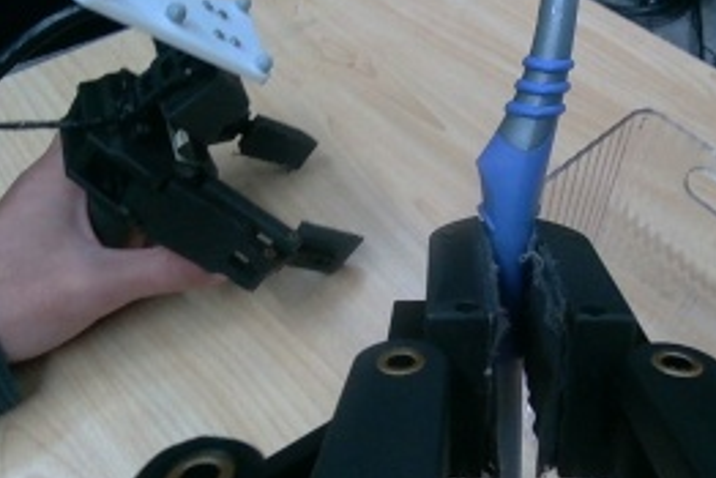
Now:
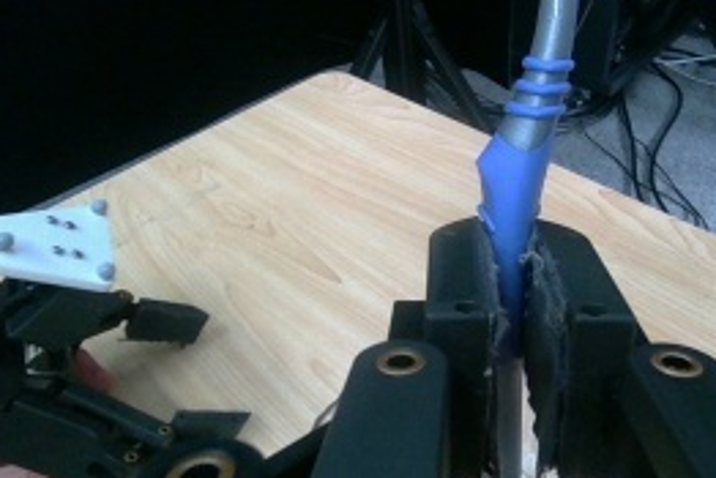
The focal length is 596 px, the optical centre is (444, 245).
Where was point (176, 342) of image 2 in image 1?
[284, 165]
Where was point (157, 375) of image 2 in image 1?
[264, 194]
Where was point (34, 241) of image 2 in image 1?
[198, 21]
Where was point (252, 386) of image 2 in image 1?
[358, 216]
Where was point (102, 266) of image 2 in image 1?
[259, 57]
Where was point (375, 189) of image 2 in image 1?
[479, 43]
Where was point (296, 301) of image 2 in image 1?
[399, 143]
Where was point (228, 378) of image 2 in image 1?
[334, 206]
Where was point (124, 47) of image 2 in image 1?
out of view
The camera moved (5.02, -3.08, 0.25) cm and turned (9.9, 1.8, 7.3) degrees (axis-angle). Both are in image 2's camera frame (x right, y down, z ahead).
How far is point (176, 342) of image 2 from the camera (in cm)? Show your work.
Match in image 1: (284, 165)
Lens distortion: small
Without the rotation = (284, 165) rotated by (-9.9, -1.8, -7.3) degrees = (262, 290)
Parallax in x = 262 - 176 = 86 px
Pixels from centre = 262 - 444 = -182 px
Depth = (focal length × move right - pixels from centre × move ahead) / parallax = (596 × 5.02 - (-182) × 0.25) / 86 = (2991.92 - (-45.5)) / 86 = 3037.42 / 86 = 35.3 cm
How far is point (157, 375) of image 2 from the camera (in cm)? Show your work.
Match in image 1: (264, 194)
Lens distortion: small
Without the rotation = (264, 194) rotated by (-9.9, -1.8, -7.3) degrees = (244, 322)
Parallax in x = 244 - 157 = 87 px
Pixels from centre = 244 - 444 = -200 px
Depth = (focal length × move right - pixels from centre × move ahead) / parallax = (596 × 5.02 - (-200) × 0.25) / 87 = (2991.92 - (-50)) / 87 = 3041.92 / 87 = 35.0 cm
